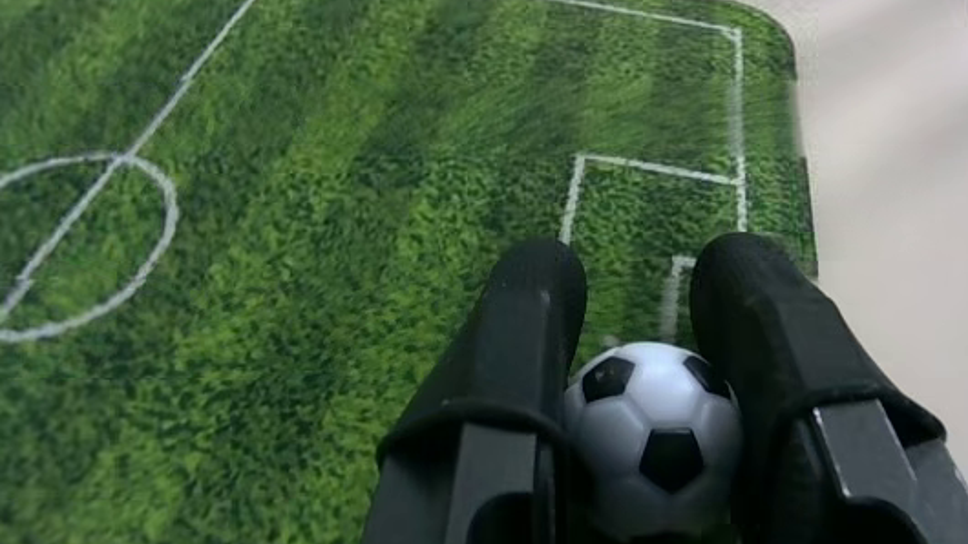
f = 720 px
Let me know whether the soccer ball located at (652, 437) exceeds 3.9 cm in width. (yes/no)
No.
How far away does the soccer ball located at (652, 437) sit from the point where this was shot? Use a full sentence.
The soccer ball located at (652, 437) lies at roughly 75 mm from the camera.
